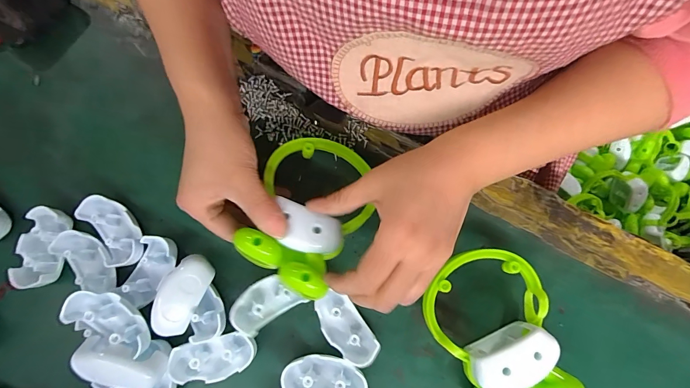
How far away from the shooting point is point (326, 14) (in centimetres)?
19.7

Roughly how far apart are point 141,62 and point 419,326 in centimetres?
37.6

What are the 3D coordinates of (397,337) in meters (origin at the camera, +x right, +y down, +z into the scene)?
(0.047, 0.128, 0.301)

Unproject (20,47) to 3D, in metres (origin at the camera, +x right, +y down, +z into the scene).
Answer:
(-0.312, -0.140, 0.340)

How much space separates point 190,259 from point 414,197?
0.641ft

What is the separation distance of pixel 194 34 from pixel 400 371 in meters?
0.317

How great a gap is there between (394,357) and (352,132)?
20.9 cm

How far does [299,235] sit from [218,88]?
0.124 meters

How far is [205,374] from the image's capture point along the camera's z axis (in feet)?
0.943

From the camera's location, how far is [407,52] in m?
0.213

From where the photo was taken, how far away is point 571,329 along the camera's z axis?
0.967ft

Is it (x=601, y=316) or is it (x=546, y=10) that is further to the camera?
(x=601, y=316)

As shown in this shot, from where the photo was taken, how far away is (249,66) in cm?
35.3

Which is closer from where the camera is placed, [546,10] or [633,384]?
[546,10]

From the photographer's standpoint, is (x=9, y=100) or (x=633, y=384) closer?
(x=633, y=384)

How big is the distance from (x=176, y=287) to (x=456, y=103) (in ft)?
0.868

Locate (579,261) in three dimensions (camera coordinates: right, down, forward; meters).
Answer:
(0.216, 0.063, 0.310)

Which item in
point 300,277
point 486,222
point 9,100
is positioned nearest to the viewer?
point 300,277

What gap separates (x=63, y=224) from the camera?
0.311 meters

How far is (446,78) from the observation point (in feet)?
0.770

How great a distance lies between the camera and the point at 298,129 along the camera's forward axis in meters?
0.337

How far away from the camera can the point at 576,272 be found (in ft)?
1.010

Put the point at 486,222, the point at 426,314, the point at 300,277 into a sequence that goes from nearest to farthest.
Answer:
the point at 300,277 < the point at 426,314 < the point at 486,222
